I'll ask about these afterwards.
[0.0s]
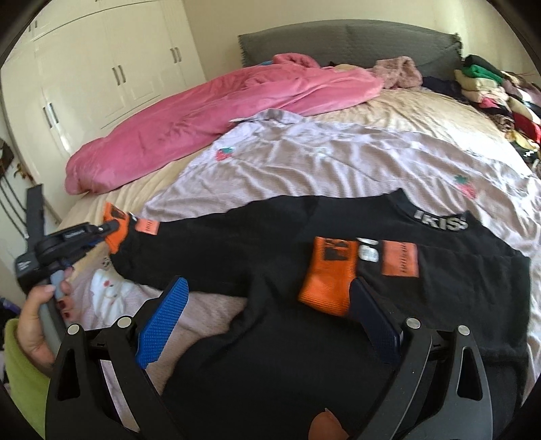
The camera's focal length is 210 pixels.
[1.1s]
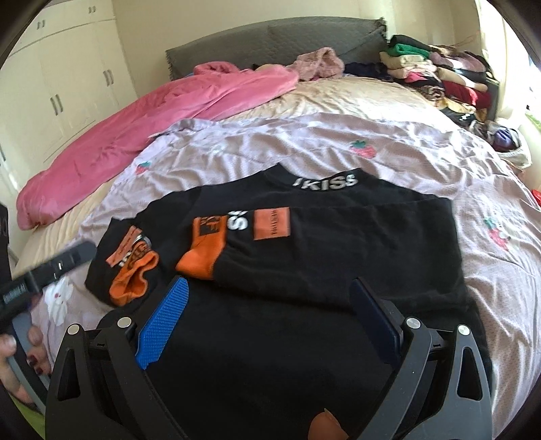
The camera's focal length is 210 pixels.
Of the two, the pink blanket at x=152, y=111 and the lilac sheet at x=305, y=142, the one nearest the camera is the lilac sheet.
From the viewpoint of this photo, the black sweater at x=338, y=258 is 0.208 metres away.
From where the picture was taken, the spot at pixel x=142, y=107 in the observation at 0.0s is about 1.611 metres away.
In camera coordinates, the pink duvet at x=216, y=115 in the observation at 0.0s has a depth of 0.652 metres.
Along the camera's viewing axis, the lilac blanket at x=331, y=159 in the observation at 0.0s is 0.372 metres out.
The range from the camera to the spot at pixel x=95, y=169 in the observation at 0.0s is 0.571 metres.
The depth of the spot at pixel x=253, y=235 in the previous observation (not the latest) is 0.269 metres.
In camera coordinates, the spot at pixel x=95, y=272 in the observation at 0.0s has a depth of 0.286 metres.
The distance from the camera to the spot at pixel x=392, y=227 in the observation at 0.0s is 0.235 metres.
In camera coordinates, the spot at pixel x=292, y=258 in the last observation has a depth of 0.210 metres.
